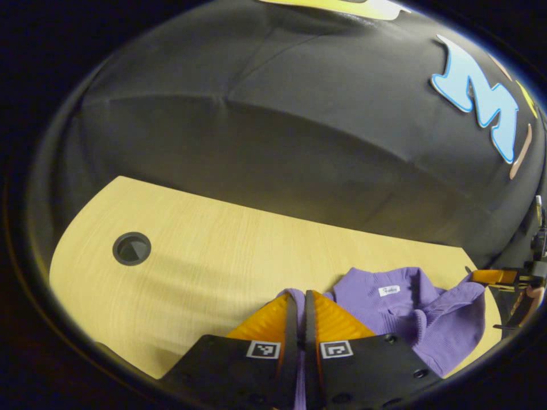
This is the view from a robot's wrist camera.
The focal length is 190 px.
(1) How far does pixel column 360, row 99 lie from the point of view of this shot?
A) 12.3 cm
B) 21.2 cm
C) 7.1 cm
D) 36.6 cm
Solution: B
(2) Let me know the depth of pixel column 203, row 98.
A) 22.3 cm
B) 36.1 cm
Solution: A
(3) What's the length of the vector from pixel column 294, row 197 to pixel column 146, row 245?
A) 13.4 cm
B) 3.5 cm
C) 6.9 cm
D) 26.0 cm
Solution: D
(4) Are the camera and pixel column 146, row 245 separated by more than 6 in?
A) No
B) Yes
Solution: B
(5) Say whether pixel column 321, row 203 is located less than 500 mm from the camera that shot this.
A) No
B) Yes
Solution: B
